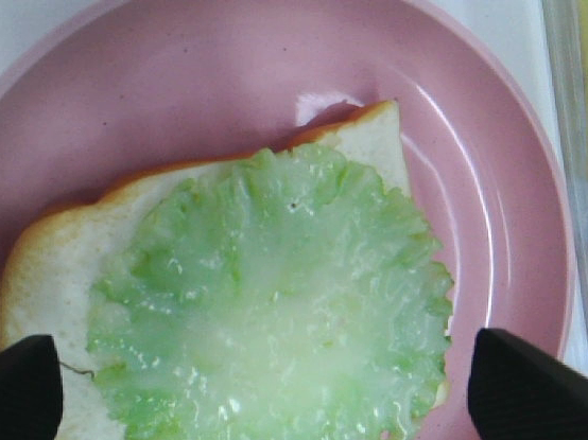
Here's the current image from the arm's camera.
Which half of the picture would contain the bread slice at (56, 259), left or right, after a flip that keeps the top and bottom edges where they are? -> right
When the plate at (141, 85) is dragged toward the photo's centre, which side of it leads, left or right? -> right
